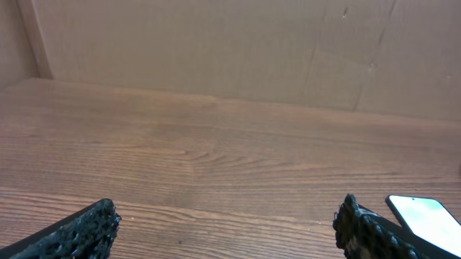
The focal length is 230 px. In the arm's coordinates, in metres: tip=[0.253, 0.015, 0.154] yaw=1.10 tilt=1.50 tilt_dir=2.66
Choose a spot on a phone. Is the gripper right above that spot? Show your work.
Phone: pixel (423, 216)
Where the gripper would land: below the image
Error right in the image ≈ 0.277 m
Error up in the image ≈ 0.146 m
Image right, in the arm's axes = (cos(yaw), sin(yaw)) = (cos(1.10), sin(1.10)) = (0.454, 0.891)
Image up, in the arm's axes = (-sin(yaw), cos(yaw)) = (-0.891, 0.454)
Move = error right × image right + error up × image up = 0.277 × (0.454, 0.891) + 0.146 × (-0.891, 0.454) = (-0.004, 0.313) m
Target = tip + move = (0.253, 0.015) + (-0.004, 0.313) = (0.249, 0.328) m
Length of the move = √((-0.004)² + 0.313²) = 0.313 m
Lined up (within 0.02 m)? 0.313 ≥ 0.02, so no
